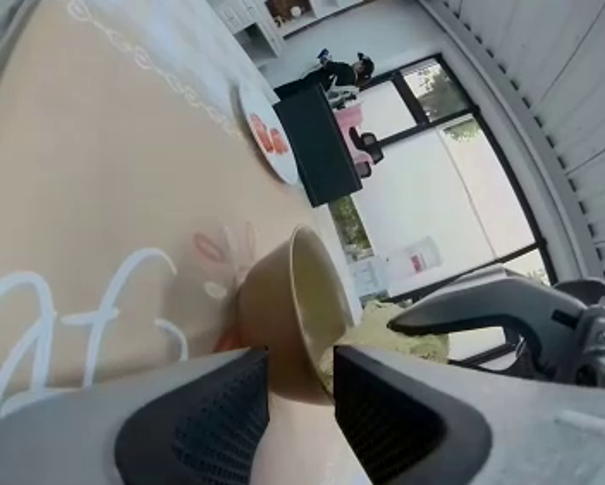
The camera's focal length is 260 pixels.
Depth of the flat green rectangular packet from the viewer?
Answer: I can't see the flat green rectangular packet here.
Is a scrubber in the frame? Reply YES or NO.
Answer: YES.
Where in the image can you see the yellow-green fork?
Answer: This photo doesn't show any yellow-green fork.
